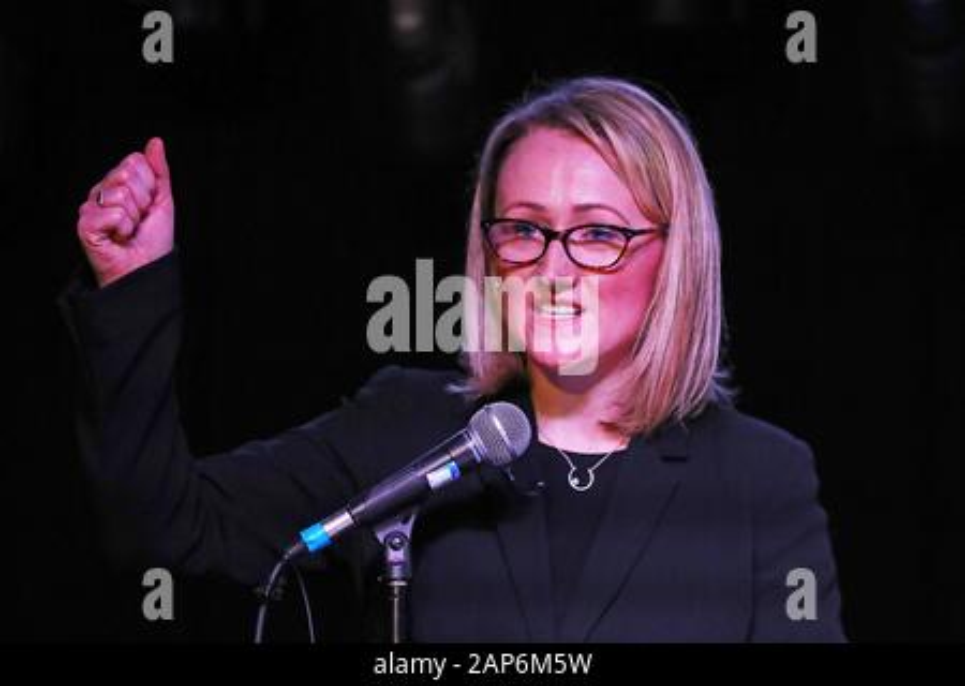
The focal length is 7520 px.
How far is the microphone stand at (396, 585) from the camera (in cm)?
520.1
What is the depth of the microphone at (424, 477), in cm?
521.5
